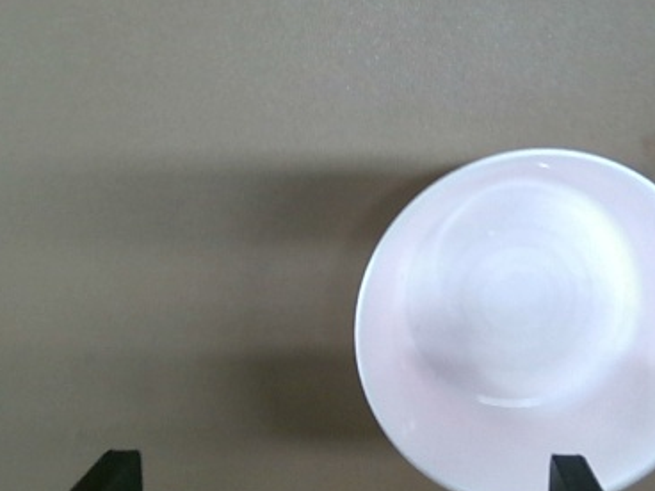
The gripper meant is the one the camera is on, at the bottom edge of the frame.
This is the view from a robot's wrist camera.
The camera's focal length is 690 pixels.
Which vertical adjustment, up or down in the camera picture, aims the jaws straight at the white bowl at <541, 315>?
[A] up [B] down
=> [A] up
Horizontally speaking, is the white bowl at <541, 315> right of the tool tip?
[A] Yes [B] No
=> [A] Yes
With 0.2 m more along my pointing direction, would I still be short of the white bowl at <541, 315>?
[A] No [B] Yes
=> [A] No
